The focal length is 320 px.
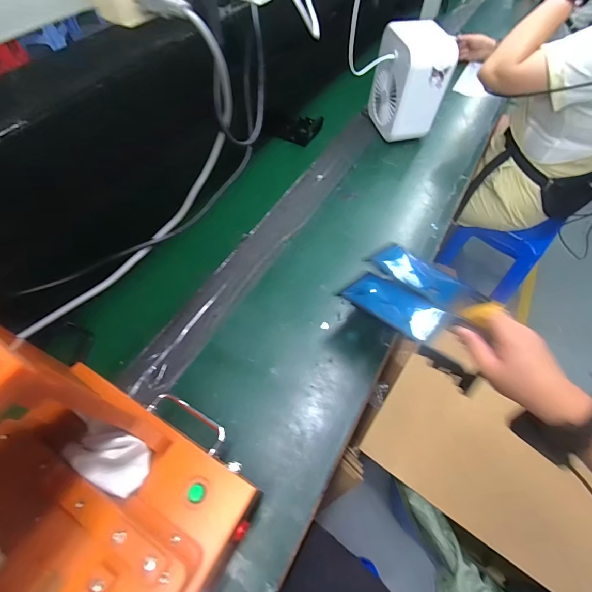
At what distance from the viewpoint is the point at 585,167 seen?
850 millimetres

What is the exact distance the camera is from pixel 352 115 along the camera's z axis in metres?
0.934

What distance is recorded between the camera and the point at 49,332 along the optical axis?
0.488 meters

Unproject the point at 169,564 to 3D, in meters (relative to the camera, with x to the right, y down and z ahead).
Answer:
(-0.104, 0.221, 0.266)

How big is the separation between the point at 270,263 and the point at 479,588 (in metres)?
0.703

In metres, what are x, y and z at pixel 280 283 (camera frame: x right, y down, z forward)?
(-0.028, -0.023, 0.592)

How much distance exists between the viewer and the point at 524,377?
0.368 m

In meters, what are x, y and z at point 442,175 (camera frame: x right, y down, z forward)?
(0.360, -0.294, 0.793)

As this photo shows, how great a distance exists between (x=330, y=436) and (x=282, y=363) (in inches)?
5.11

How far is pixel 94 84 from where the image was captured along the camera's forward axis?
1026 mm

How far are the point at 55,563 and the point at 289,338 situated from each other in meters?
0.364

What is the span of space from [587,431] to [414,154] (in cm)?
71.5

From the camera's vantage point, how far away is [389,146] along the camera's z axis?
83.7 centimetres

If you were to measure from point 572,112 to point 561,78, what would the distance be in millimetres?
146

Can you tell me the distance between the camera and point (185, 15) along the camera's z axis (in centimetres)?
26.8

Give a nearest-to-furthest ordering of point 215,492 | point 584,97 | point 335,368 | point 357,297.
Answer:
point 215,492
point 357,297
point 335,368
point 584,97

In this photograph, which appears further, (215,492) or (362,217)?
(362,217)

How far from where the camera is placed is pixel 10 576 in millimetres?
264

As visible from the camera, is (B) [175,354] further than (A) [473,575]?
No

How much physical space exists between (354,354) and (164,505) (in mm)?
334

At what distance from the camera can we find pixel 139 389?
48.8 cm

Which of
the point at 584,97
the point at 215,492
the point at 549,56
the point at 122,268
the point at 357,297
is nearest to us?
the point at 215,492

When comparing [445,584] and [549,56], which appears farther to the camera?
[549,56]
